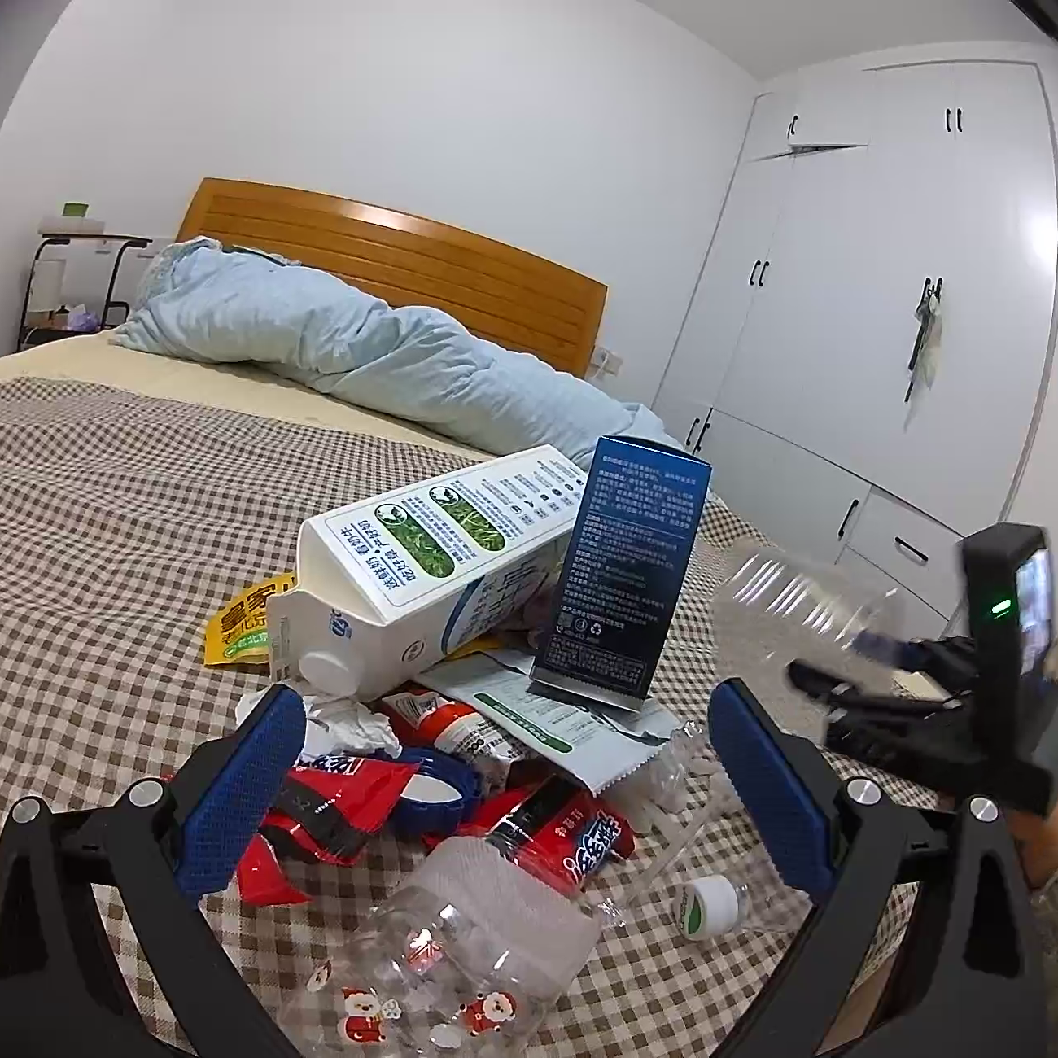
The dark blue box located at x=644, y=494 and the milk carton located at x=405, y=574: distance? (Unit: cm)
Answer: about 12.0 centimeters
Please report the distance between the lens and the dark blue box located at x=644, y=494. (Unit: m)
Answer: about 0.237 meters
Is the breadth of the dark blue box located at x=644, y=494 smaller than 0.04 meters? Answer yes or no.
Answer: no
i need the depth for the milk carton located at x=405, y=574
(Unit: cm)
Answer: about 22.1 centimeters
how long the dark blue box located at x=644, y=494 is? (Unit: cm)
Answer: about 13.1 centimeters
